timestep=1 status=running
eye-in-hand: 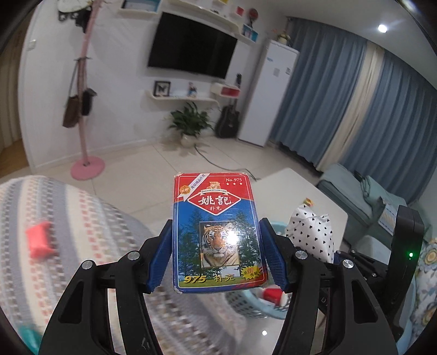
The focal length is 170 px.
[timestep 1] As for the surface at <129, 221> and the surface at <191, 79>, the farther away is the surface at <191, 79>.
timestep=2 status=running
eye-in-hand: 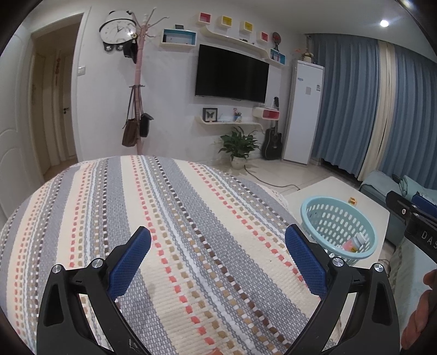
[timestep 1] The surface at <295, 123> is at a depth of 236 cm.
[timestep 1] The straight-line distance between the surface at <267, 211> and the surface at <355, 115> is 215 cm.
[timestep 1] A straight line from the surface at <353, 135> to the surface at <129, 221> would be 263 cm long.
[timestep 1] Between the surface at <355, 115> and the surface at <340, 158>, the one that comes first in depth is the surface at <355, 115>.
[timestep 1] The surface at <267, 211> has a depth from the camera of 83 cm.
